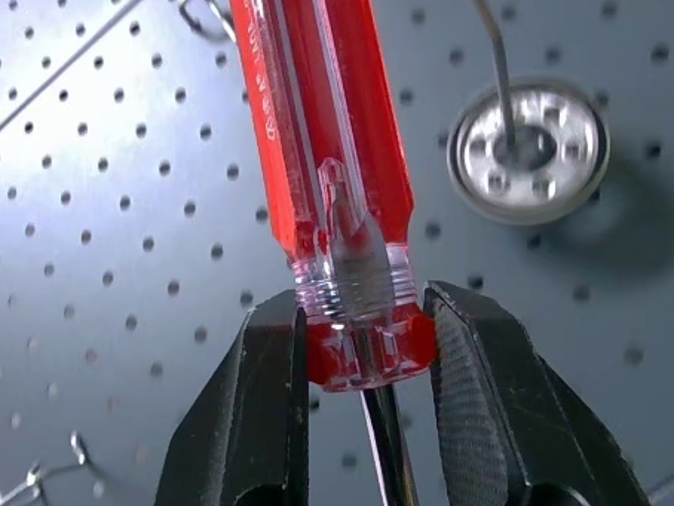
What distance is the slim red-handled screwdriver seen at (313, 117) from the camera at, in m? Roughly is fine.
0.10

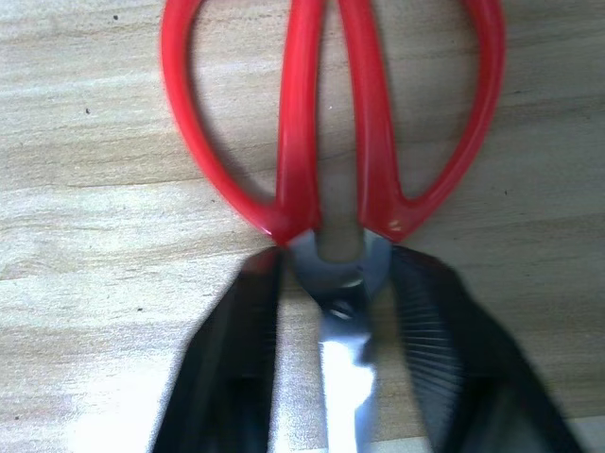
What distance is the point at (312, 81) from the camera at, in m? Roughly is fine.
0.10

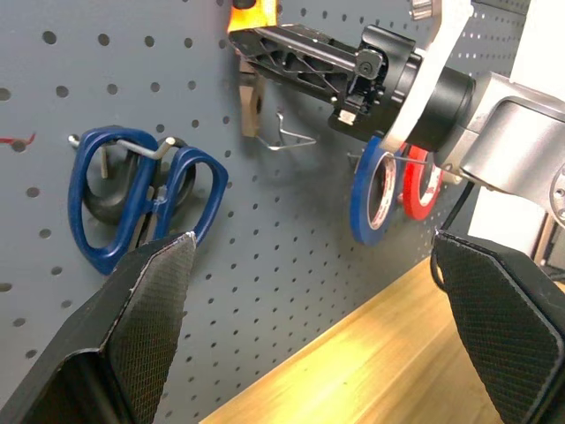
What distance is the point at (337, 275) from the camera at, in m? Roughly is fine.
0.43

